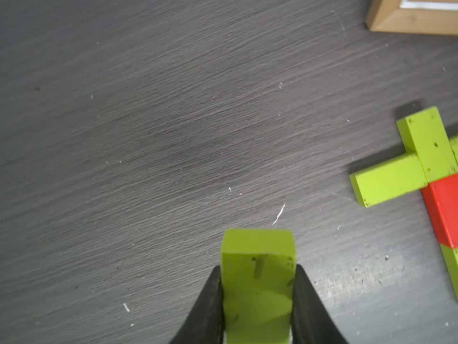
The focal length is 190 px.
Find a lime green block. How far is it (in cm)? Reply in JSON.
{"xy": [257, 263], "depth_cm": 7.1}
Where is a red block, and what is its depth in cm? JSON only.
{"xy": [445, 194], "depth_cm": 17.4}
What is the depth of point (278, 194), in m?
0.197
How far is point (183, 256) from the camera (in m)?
0.202
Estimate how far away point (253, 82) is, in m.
0.199
